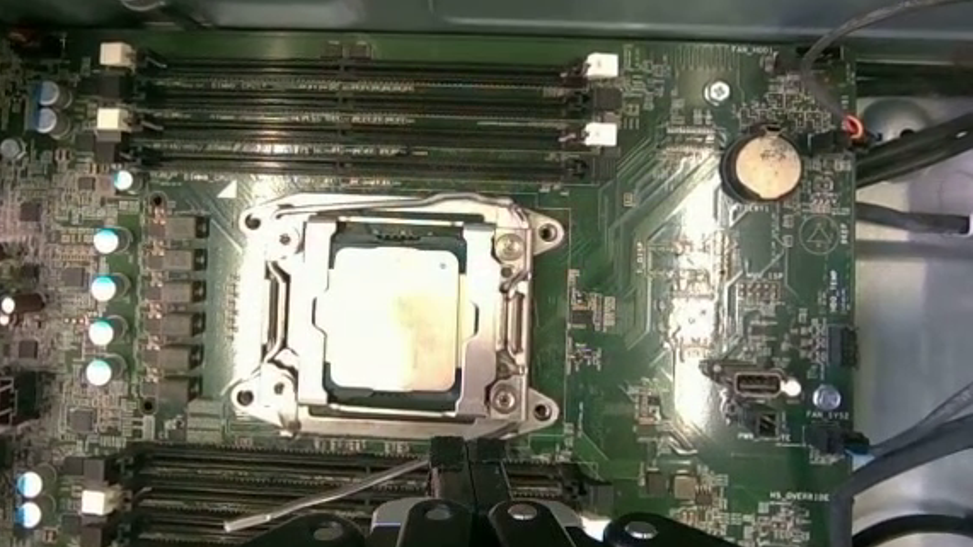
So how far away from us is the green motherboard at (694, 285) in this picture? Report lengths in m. 0.211 meters
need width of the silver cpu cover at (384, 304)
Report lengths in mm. 91 millimeters
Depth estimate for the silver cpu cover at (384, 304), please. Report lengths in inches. 8.1 inches
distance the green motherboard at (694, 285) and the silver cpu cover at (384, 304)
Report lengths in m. 0.097 meters
